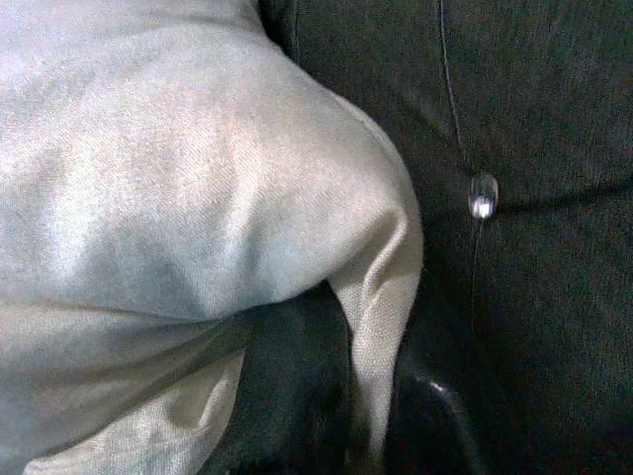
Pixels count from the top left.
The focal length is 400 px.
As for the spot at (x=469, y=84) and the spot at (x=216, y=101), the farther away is the spot at (x=469, y=84).
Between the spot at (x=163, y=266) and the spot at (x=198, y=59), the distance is 1.6 inches.
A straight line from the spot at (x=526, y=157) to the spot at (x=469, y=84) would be 1.5 inches long.
